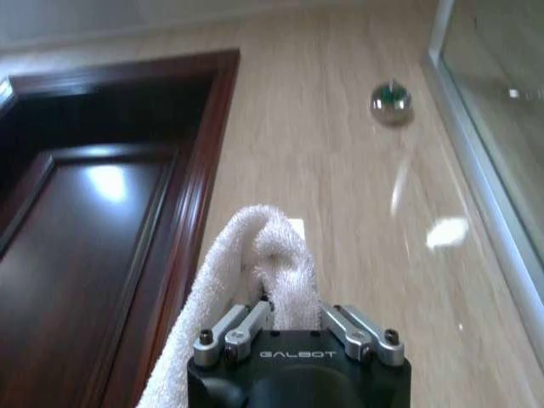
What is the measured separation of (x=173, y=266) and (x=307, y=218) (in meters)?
0.250

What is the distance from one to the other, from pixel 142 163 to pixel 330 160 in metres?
0.565

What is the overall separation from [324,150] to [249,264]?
45.8 cm

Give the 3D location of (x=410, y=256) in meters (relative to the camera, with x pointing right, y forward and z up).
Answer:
(0.222, 0.447, -0.060)

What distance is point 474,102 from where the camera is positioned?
21.78 inches

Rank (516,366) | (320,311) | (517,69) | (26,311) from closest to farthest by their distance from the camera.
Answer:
1. (320,311)
2. (516,366)
3. (517,69)
4. (26,311)

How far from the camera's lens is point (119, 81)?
84.7 centimetres

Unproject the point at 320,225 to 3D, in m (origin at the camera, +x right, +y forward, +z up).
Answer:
(0.084, 0.501, -0.025)

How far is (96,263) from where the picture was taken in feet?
2.140

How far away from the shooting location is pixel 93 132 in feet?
3.023

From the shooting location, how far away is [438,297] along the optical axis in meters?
0.406

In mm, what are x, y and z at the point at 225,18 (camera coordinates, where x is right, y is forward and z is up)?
(-179, 1011, 519)

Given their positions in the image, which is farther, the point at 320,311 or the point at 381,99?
the point at 381,99

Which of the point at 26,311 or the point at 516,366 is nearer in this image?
the point at 516,366

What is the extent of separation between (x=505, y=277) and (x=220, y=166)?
1.752ft

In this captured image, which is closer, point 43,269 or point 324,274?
point 324,274

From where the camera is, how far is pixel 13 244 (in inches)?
28.27

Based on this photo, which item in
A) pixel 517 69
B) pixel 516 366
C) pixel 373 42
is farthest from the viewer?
pixel 373 42

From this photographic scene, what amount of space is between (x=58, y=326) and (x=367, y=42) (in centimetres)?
95.3

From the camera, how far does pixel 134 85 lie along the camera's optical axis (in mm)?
845

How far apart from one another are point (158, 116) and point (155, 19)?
0.356m

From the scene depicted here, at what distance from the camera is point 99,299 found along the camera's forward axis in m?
0.600

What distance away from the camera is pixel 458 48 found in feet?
2.051
